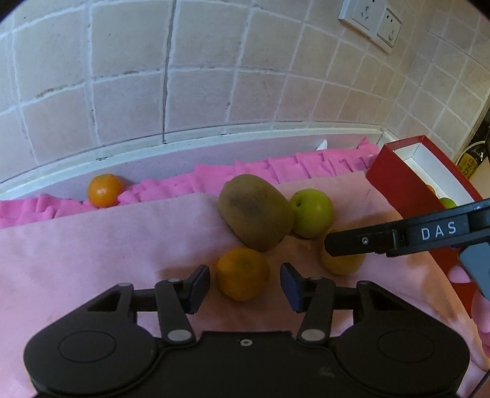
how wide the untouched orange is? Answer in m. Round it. 0.04 m.
